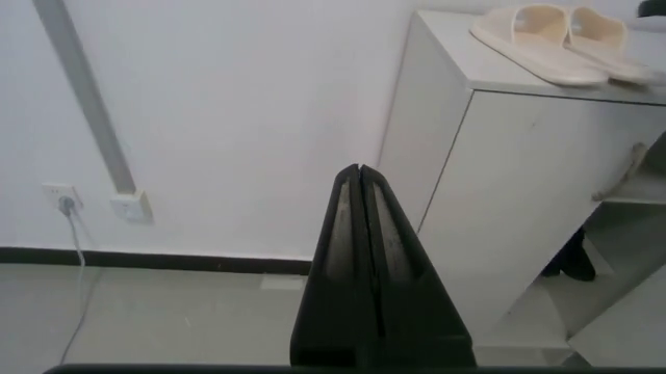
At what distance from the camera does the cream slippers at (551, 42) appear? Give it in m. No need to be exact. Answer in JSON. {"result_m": 0.45}
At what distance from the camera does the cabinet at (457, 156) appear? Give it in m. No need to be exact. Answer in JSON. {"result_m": 0.43}
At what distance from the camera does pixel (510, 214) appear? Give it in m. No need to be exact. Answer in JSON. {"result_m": 0.52}
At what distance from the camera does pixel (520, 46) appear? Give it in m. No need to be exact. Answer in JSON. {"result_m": 0.43}
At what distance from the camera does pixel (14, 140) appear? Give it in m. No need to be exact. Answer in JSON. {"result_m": 0.73}
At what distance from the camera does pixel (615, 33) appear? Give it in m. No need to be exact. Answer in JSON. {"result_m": 0.46}
